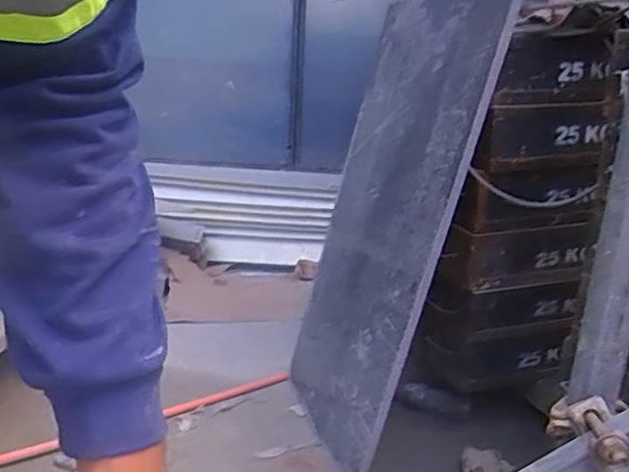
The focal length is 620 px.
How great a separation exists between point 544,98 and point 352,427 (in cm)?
82.3

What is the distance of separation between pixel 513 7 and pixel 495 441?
3.113 feet

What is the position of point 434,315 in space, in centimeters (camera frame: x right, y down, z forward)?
(29.9, 19.9, 152.9)

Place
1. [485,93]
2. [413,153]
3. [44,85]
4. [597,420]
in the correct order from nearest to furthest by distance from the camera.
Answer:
[44,85]
[597,420]
[485,93]
[413,153]

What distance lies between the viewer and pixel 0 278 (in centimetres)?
34.8

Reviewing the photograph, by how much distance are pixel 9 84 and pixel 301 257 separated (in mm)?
2215

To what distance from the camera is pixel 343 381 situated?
1.40m

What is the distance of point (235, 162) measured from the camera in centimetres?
289.5

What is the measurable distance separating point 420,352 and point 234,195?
1448 mm

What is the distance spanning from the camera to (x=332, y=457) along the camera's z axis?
1346 mm

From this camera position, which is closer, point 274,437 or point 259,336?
point 274,437

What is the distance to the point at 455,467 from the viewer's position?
1399 mm

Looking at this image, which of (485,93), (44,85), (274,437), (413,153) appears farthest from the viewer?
(274,437)

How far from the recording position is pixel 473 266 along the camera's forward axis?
1392mm

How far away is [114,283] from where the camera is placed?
13.75 inches

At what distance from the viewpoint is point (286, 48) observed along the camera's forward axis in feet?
9.30

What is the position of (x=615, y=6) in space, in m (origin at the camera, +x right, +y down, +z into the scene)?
(0.579, -0.440, 1.197)

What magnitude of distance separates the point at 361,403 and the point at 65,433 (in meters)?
0.99

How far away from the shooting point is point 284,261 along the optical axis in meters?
2.54

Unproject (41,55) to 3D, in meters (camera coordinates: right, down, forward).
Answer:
(-0.142, -0.094, 0.331)

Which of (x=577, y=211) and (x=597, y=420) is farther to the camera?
(x=577, y=211)

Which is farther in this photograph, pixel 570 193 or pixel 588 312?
pixel 570 193

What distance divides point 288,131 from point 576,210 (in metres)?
1.74
